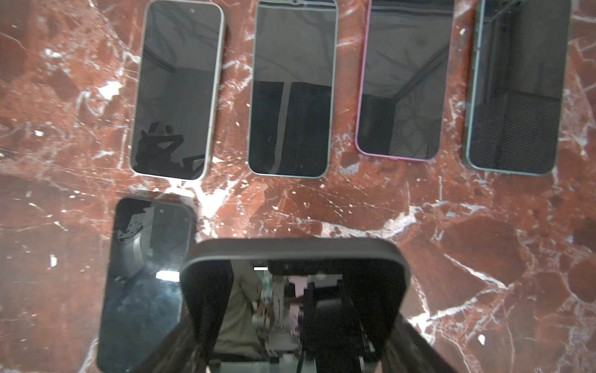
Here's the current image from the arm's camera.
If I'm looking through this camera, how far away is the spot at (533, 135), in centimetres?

17.5 centimetres

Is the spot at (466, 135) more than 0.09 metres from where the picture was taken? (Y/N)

Y

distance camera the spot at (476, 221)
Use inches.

7.2 inches

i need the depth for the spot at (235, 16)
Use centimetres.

19.4 centimetres

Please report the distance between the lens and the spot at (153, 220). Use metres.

0.183 metres

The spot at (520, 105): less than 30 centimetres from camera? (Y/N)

Y

